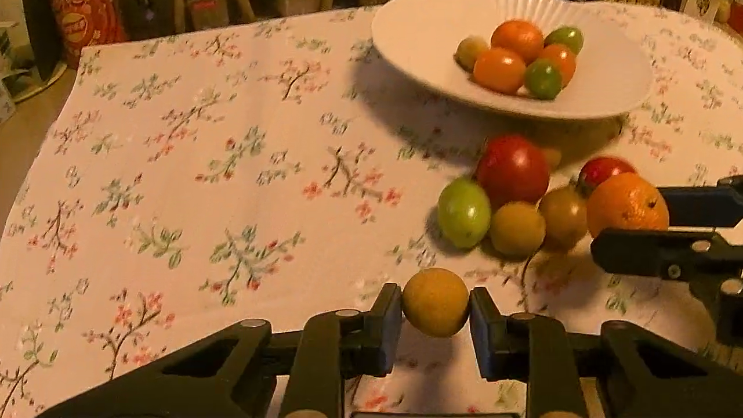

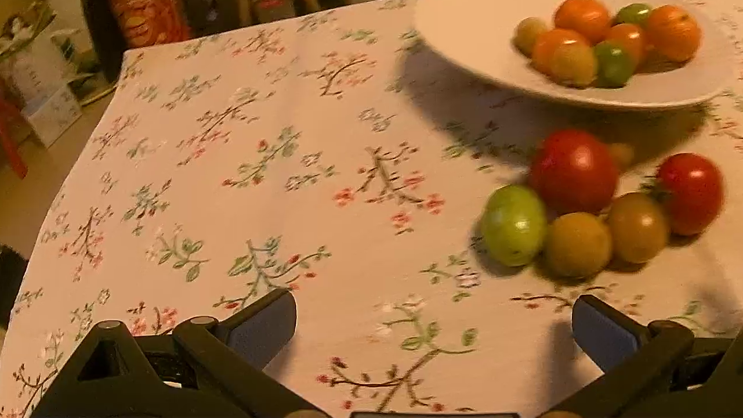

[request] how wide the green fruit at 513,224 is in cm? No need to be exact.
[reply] 3 centimeters
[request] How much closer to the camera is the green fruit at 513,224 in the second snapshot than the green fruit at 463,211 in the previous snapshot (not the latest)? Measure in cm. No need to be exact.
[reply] 4 centimeters
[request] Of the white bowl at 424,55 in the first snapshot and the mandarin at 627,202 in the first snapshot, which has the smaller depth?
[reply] The mandarin
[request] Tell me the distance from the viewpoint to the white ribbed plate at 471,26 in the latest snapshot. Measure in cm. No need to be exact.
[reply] 27 centimeters
